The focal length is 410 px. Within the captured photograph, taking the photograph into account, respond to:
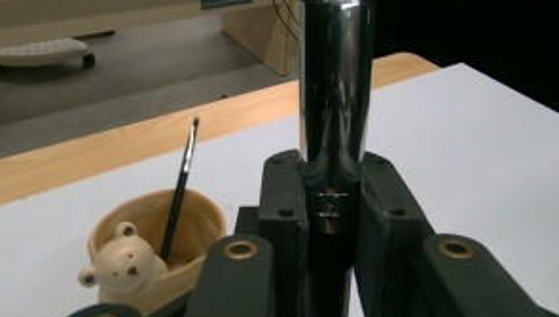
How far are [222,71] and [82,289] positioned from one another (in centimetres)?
161.1

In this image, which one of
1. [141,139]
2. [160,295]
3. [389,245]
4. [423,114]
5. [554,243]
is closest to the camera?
[389,245]

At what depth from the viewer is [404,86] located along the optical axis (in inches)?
21.94

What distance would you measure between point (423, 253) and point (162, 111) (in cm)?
157.3

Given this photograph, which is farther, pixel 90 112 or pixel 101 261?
pixel 90 112

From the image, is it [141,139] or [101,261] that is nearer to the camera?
[101,261]

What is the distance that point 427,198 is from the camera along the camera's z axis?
386mm

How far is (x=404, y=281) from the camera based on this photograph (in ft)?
0.254

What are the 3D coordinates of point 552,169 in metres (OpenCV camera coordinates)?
(0.290, 0.012, 0.432)

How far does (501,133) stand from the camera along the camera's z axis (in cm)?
48.0

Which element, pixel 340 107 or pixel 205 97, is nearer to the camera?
pixel 340 107

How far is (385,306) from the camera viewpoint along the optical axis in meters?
0.078

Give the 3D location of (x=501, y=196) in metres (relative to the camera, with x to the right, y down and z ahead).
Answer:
(0.214, 0.037, 0.394)

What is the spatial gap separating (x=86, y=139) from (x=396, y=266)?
1.461ft

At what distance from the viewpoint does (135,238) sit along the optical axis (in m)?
0.202

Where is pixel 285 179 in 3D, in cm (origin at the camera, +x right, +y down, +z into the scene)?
(0.1, 0.5, 9.1)

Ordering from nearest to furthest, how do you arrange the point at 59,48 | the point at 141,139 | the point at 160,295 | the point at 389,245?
1. the point at 389,245
2. the point at 160,295
3. the point at 141,139
4. the point at 59,48

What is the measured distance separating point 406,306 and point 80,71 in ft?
6.301

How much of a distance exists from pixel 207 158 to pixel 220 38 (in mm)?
1806

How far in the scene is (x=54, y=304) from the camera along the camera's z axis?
0.280 metres

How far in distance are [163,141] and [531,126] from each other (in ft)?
1.435

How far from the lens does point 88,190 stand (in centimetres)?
36.6

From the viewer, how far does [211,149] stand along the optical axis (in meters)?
0.423
